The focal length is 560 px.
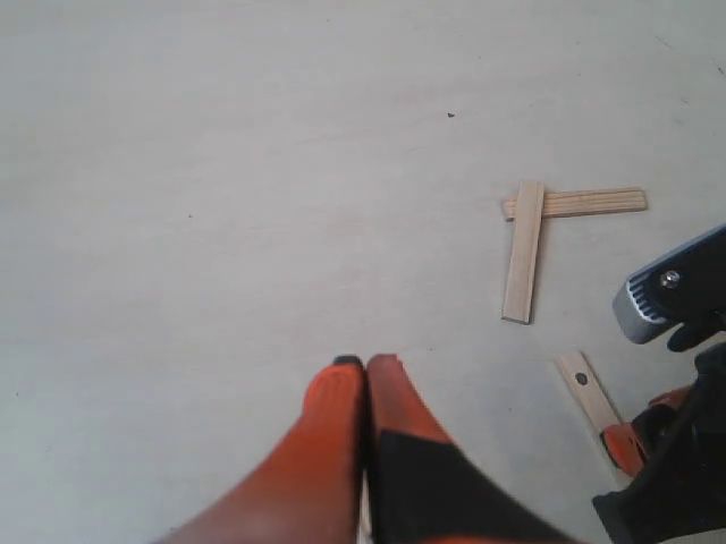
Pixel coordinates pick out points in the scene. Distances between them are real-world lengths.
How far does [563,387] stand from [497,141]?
0.659 feet

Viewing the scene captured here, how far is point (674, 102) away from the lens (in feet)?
1.61

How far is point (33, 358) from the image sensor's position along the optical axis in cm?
34.8

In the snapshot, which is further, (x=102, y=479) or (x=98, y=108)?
(x=98, y=108)

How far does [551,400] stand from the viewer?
1.181ft

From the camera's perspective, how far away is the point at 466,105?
0.47 m

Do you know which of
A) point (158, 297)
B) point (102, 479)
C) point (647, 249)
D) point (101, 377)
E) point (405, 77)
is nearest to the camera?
point (102, 479)

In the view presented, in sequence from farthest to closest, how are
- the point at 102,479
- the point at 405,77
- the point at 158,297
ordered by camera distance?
the point at 405,77 → the point at 158,297 → the point at 102,479

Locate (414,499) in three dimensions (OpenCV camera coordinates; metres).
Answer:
(0.006, 0.030, 0.068)

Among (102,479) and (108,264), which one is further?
(108,264)

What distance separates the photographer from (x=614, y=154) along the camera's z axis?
0.46 m

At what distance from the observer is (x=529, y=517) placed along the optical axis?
65 mm

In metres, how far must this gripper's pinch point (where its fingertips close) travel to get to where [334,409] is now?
0.03

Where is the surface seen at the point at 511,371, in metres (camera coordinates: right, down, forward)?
(0.098, 0.081, 0.367)

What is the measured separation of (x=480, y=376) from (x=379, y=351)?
67mm

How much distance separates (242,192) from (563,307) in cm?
24.5

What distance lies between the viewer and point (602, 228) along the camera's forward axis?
42.4 centimetres

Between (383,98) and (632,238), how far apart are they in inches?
8.82

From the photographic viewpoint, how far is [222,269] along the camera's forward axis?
1.263 ft

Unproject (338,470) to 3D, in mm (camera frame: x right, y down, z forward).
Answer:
(-3, 30, 74)

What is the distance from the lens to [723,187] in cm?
45.1

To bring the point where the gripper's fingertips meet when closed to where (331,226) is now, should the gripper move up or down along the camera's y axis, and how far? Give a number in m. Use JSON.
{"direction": "up", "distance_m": 0.047}

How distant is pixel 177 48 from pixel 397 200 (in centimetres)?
23.4

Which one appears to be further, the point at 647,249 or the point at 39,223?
the point at 647,249

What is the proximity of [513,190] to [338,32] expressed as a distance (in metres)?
0.21

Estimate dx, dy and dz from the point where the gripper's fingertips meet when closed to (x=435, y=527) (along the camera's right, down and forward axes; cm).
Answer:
(0.6, -0.1, -5.9)

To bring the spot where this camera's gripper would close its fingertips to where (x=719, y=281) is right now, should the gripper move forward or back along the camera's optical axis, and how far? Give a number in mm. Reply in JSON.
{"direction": "forward", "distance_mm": 80}
